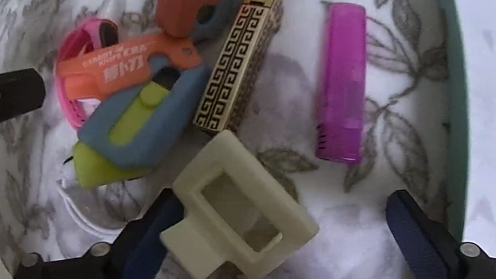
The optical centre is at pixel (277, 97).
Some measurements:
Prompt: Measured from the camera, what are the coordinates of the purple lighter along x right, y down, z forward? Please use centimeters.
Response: (3.0, -3.5, 13.2)

